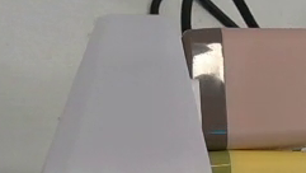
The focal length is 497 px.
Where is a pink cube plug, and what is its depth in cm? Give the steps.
Location: (259, 91)
Edges: (252, 28), (252, 149)
Apparent size = 149 - 28 = 121 px
Actual size ≈ 4.0 cm
Distance = focal length × actual size / apparent size = 497 × 4.0 / 121 = 16.4 cm
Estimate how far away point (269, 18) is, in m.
0.457
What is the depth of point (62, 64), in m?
0.346
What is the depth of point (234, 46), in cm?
16.1
